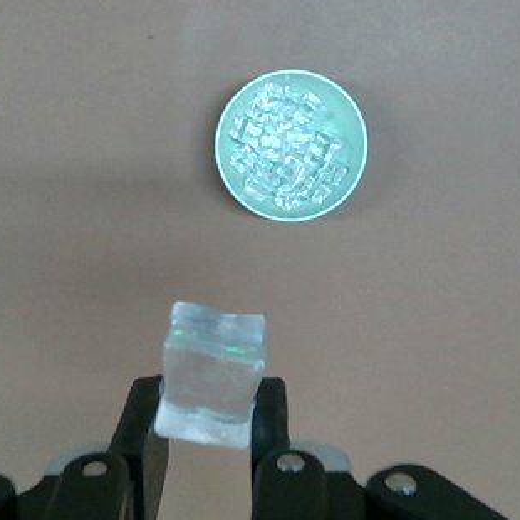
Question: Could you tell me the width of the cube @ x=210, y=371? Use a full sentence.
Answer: A gripper closing on the cube @ x=210, y=371 needs an opening of about 2 cm.

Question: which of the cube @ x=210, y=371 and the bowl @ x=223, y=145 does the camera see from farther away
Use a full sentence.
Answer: Between the cube @ x=210, y=371 and the bowl @ x=223, y=145, the more distant from the lens is the bowl.

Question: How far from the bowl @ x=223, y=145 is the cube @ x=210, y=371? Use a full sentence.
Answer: The direct distance between the cube @ x=210, y=371 and the bowl @ x=223, y=145 works out to 45 cm.

